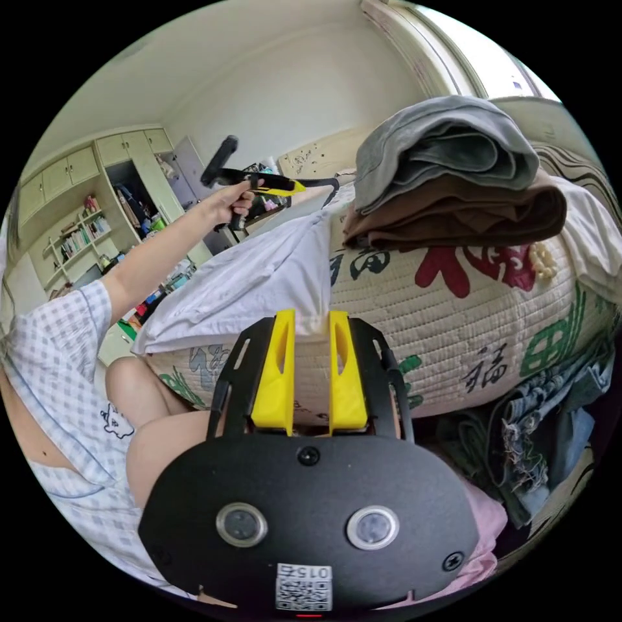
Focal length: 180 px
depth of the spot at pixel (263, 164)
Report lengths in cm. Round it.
approximately 192 cm
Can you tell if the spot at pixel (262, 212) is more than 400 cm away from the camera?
nope
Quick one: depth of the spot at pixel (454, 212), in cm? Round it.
approximately 17 cm
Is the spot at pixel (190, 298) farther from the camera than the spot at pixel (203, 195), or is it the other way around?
the spot at pixel (203, 195)
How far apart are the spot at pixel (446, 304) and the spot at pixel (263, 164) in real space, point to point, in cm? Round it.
approximately 281 cm
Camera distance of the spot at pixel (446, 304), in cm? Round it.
approximately 16 cm
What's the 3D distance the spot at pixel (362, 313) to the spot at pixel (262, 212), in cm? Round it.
approximately 234 cm
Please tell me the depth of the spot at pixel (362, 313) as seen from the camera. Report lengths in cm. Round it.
approximately 20 cm
